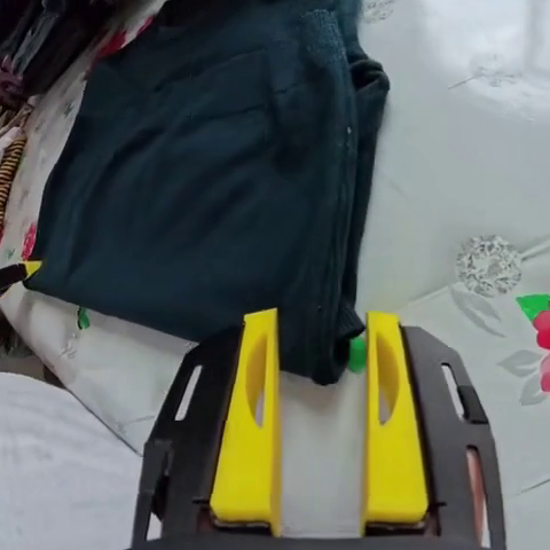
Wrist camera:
Which lies at the greater depth: point 449,489 or point 147,97? Answer in a sentence.
Answer:
From the camera's viewpoint, the farther of point 449,489 and point 147,97 is point 147,97.
Figure out whether point 180,330 or point 203,101 is nearer the camera. Answer in a sentence.
Answer:
In the comparison between point 203,101 and point 180,330, the closer to the camera is point 180,330.
How much distance separates the camera from point 169,241? Answer in a sentence.
Answer:
In camera coordinates, point 169,241 has a depth of 10.6 inches.
Please tell me the depth of point 387,45 as seen from the camera. Answer in a sentence.
Answer:
In this image, the depth of point 387,45 is roughly 8.4 inches.
How far is point 169,241 located from point 147,97? Answer in a sentence.
Answer:
Point 169,241 and point 147,97 are 8.8 inches apart.
Please report the distance between the lens and point 274,225. Answer in a sentence.
Answer:
The distance from the camera to point 274,225 comes out to 8.5 inches.
Distance from point 180,330 to point 387,45? Answer in a sentence.
Answer:
In the real scene, point 387,45 and point 180,330 are separated by 10.9 inches, point to point.
what is distance between point 203,101 and point 449,489
Answer in a sentence.
Answer:
Measured point to point, point 203,101 and point 449,489 are 13.4 inches apart.
